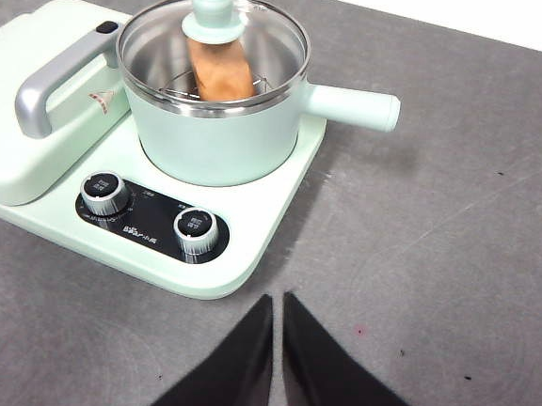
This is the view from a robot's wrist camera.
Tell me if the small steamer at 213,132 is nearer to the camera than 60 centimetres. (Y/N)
Y
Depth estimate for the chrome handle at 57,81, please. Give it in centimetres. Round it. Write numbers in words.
Thirty-five centimetres
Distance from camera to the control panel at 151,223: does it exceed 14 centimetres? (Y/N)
Y
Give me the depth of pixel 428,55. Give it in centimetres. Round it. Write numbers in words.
Sixty-one centimetres
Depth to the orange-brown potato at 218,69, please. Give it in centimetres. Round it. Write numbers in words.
Thirty-five centimetres
